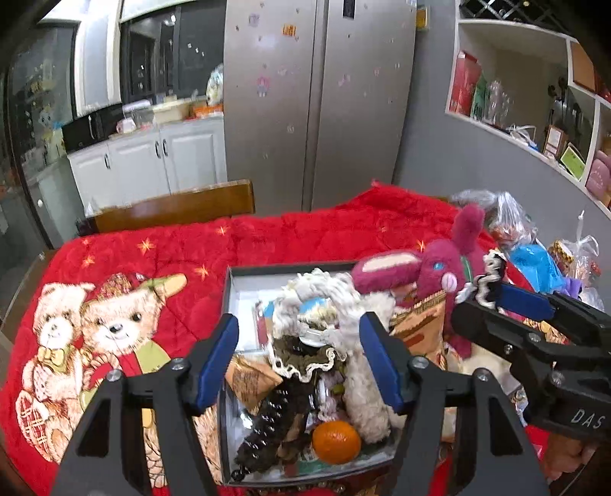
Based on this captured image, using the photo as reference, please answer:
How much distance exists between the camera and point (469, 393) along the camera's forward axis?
0.186 ft

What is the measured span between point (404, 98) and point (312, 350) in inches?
49.45

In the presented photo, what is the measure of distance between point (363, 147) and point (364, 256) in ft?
3.104

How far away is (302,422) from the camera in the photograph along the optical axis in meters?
0.140

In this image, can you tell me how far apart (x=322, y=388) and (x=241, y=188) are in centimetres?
40.3

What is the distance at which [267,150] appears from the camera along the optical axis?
102.8cm

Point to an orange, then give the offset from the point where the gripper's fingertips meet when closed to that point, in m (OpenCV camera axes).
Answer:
(336, 441), offset (0.025, 0.093, -0.009)

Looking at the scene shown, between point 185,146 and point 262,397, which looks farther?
point 185,146

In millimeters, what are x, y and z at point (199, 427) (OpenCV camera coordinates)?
(-88, 151, 150)

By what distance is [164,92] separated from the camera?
51.65 inches

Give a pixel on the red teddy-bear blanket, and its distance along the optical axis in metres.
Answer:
[305, 237], 0.358 metres

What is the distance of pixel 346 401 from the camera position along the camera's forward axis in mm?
148

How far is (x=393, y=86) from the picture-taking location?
861 mm

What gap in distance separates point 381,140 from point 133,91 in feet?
6.479

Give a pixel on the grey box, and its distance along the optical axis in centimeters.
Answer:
[249,301], 25.3 centimeters

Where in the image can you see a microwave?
(91, 126)

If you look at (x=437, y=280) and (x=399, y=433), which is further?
(x=437, y=280)

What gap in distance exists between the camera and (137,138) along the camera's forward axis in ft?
3.700

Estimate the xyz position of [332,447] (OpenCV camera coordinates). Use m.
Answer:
(0.022, 0.131, 0.119)

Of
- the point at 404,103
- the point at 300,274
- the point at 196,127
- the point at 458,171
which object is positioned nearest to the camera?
the point at 300,274

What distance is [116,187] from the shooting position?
128.6cm
